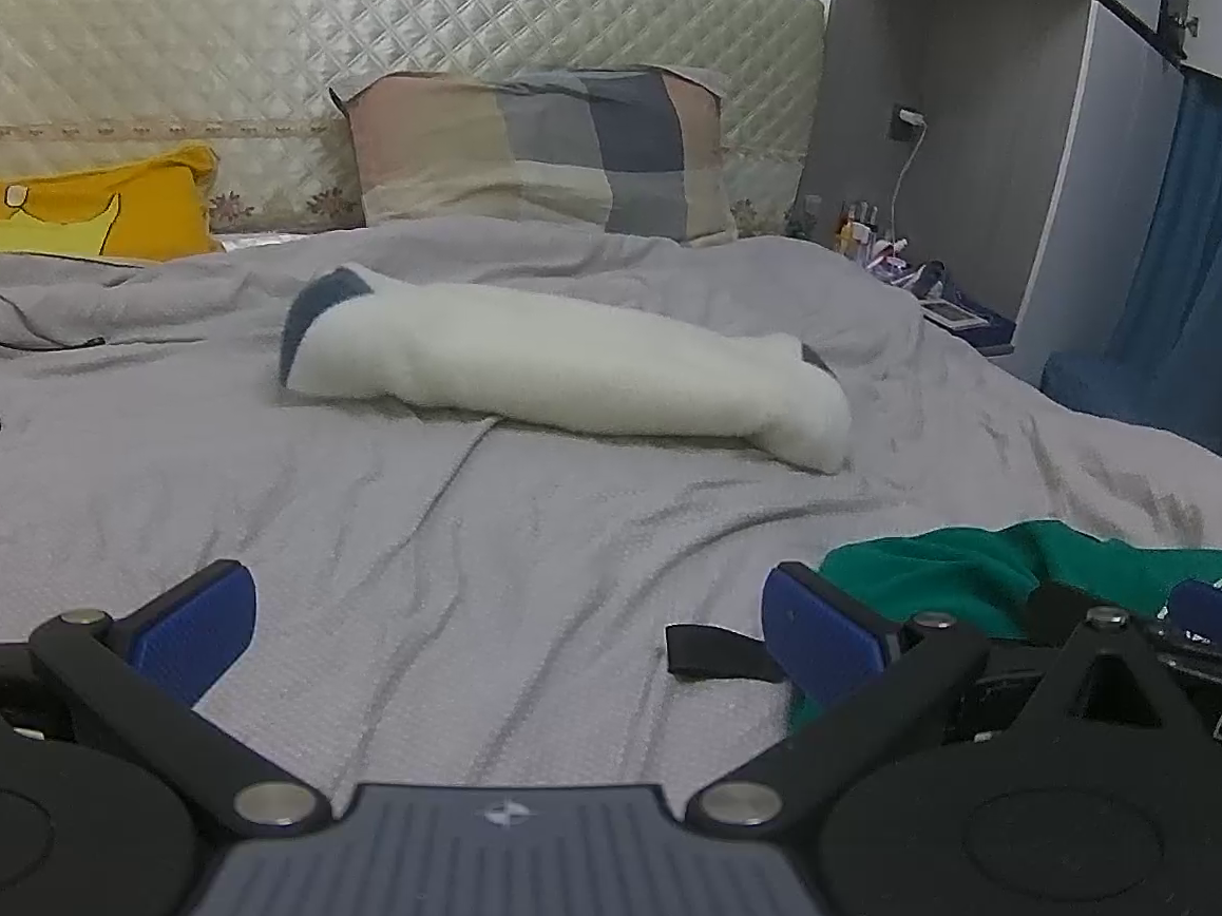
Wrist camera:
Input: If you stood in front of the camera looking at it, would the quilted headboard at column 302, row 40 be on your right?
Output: yes
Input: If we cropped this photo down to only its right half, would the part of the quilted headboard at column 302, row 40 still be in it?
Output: no
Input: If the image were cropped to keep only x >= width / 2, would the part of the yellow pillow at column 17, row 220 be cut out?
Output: yes
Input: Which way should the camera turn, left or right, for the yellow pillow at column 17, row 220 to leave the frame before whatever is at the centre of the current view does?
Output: right
